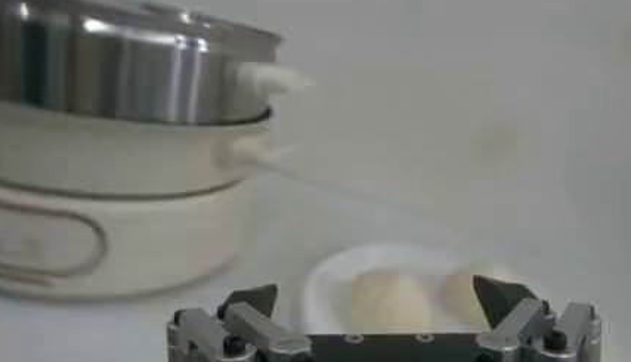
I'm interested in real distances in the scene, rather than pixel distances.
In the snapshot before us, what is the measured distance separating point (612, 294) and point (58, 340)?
2.072ft

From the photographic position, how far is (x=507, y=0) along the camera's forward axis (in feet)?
2.038

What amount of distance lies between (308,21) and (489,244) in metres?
0.419

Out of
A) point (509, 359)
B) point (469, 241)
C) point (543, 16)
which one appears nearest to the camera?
point (509, 359)

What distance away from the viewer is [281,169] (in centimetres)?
75.5

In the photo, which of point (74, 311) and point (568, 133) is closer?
point (74, 311)

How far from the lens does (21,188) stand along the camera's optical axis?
322 mm

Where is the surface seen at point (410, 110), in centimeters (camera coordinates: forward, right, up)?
(68.7, 13.6, 10.1)

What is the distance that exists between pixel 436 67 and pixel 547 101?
0.155 m

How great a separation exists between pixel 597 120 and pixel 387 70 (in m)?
0.288

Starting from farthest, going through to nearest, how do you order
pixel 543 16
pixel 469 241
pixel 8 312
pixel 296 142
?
pixel 296 142 > pixel 469 241 > pixel 543 16 > pixel 8 312

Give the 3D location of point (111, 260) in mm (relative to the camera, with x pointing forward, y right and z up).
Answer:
(348, -140, -55)

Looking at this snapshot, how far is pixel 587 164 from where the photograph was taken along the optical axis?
2.008 ft

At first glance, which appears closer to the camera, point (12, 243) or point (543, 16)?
point (12, 243)

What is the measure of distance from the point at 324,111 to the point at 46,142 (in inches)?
18.36

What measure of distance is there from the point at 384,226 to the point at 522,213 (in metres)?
0.192

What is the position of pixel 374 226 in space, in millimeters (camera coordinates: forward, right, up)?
(699, 86, -66)

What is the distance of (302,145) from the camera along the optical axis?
75.5cm

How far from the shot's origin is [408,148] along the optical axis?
69.6 centimetres

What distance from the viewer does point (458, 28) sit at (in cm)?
64.9

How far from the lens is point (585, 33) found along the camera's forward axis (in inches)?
23.18

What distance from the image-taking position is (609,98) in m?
0.590
